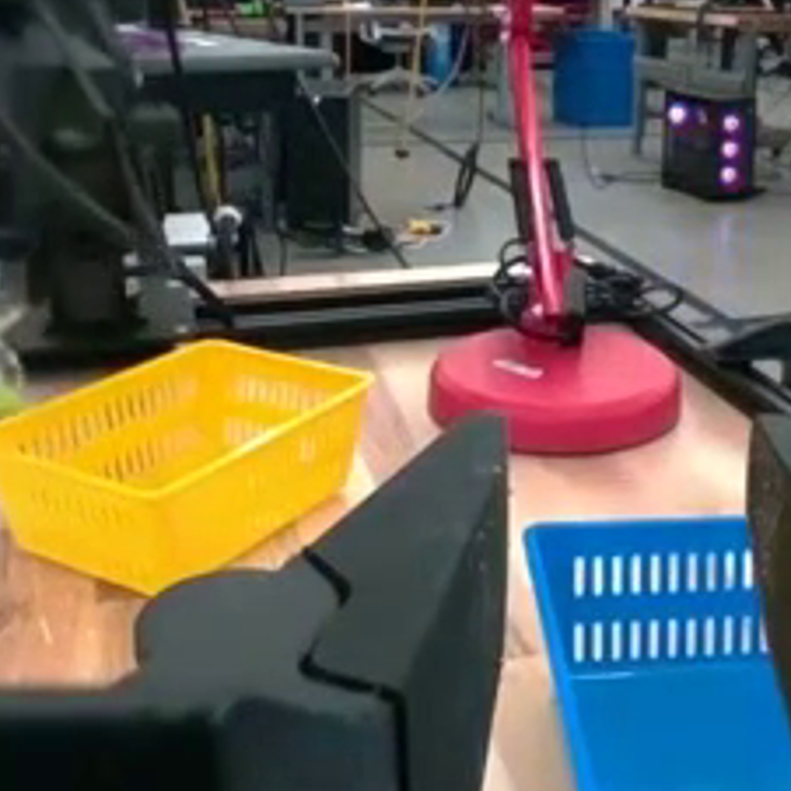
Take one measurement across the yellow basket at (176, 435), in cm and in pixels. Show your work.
True size ≈ 16.4 cm
Opposite edges: (10, 534), (364, 392)
Apparent size = sqrt((364 - 10)^2 + (534 - 392)^2) = 381 px
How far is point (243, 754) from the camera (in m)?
0.036
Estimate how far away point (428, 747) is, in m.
0.066
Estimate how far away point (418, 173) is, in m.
4.623
